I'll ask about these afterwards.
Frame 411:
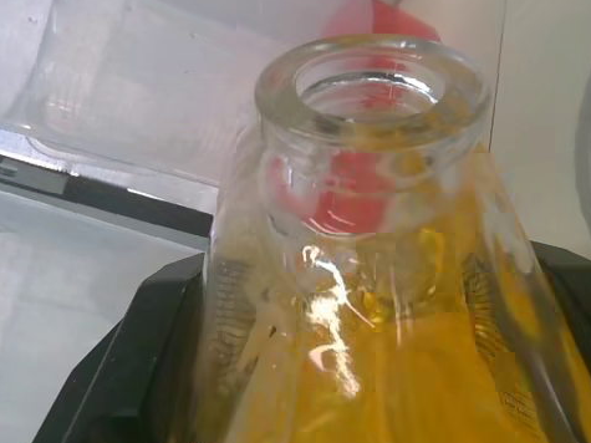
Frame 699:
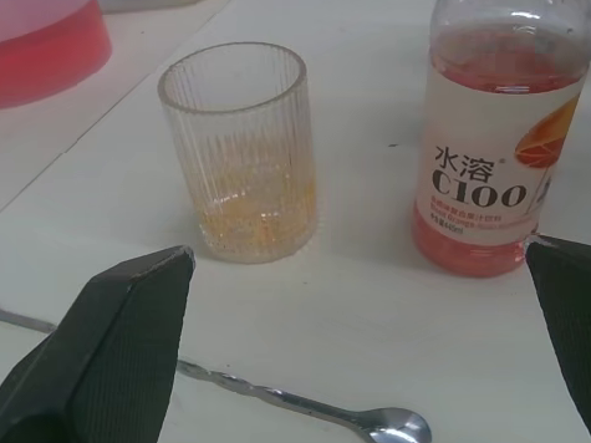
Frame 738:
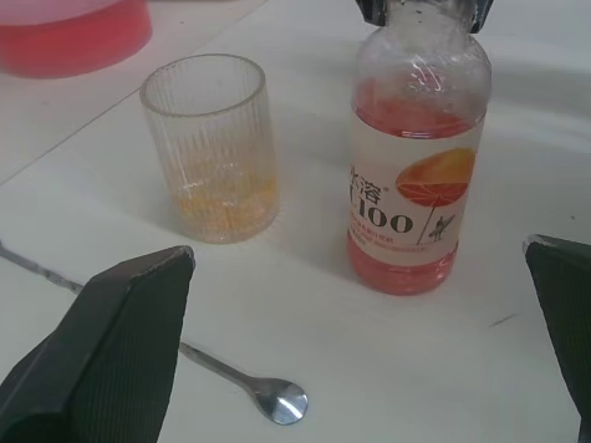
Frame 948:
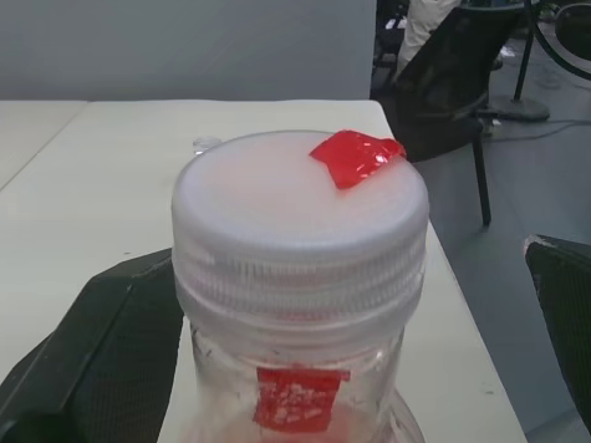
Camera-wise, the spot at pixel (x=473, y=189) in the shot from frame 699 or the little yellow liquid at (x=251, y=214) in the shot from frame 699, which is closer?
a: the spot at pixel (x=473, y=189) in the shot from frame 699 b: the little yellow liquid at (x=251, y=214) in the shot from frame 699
a
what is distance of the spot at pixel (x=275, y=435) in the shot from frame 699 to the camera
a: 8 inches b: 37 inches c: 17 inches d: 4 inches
a
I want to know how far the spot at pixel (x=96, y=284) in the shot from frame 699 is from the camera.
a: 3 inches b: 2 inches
a
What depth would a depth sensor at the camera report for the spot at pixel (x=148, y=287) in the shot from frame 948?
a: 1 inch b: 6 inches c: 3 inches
c
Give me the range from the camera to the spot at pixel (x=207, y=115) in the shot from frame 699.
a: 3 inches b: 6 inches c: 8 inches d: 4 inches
c
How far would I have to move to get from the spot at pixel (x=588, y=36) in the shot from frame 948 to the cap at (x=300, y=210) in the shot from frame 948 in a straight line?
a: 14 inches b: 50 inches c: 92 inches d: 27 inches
a
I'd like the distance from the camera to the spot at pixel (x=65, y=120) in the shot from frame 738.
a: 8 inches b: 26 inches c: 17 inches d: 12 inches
c
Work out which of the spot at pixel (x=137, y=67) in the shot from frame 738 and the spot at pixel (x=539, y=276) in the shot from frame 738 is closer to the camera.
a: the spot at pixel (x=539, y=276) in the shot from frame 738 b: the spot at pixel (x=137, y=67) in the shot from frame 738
a
